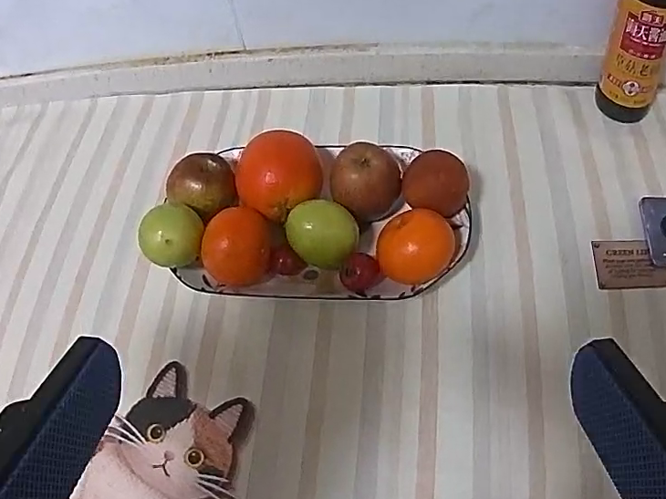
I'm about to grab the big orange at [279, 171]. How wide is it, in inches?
Roughly 2.8 in

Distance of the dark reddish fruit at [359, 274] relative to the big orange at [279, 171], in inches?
Roughly 4.2 in

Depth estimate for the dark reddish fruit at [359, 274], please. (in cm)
Roughly 43.4 cm

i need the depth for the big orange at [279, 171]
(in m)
Roughly 0.457 m

